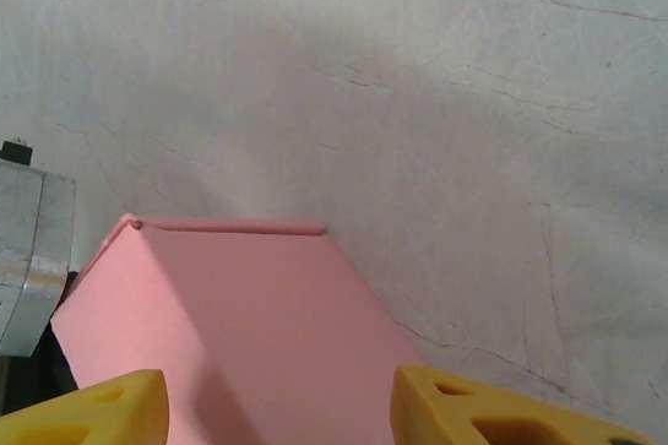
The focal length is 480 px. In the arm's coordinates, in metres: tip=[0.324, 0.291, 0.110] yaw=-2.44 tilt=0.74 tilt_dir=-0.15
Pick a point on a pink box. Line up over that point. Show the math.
Pink box: at (277, 349)
Spot straight below the gripper: (415, 324)
Offset right in the image ≈ -0.017 m
Offset up in the image ≈ 0.002 m
Image right, in the arm's axes = (cos(yaw), sin(yaw)) = (cos(-2.44), sin(-2.44)) = (-0.764, -0.645)
Image up, in the arm's axes = (-sin(yaw), cos(yaw)) = (0.645, -0.764)
Move = offset right × image right + offset up × image up = -0.017 × (-0.764, -0.645) + 0.002 × (0.645, -0.764) = (0.014, 0.009) m
New position = tip + move = (0.324, 0.291) + (0.014, 0.009) = (0.338, 0.300) m
Distance to move = √(0.014² + 0.009²) = 0.017 m
Already lined up (within 0.02 m)? 0.017 < 0.02, so yes
